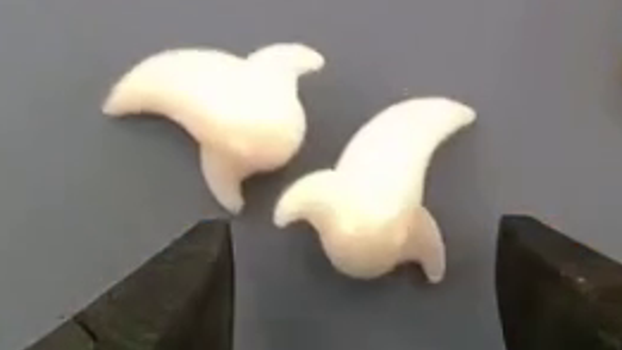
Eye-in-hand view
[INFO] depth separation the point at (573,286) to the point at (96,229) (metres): 0.036
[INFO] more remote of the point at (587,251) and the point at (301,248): point at (301,248)
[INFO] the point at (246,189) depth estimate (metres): 0.119
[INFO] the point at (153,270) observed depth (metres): 0.090
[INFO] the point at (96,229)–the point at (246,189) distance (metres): 0.024
